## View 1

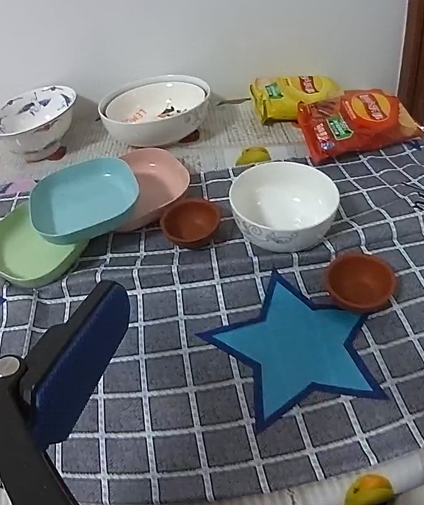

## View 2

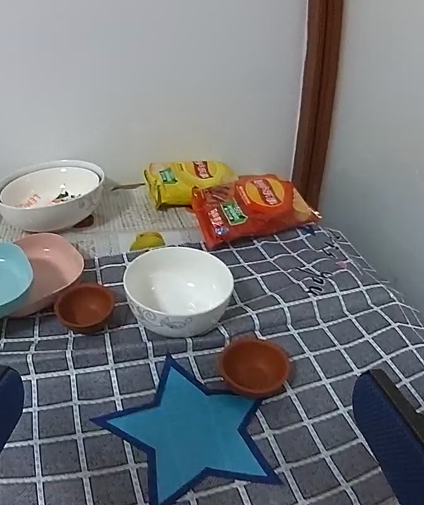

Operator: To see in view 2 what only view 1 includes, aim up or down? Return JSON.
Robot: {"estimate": "down"}
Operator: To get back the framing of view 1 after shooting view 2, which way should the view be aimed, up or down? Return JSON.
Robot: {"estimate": "down"}
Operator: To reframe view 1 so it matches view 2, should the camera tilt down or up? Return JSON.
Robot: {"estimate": "up"}
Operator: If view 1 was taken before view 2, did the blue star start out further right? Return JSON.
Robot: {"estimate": "yes"}
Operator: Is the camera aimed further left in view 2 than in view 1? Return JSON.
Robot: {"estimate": "no"}
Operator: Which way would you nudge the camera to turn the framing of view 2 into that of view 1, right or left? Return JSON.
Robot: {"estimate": "left"}
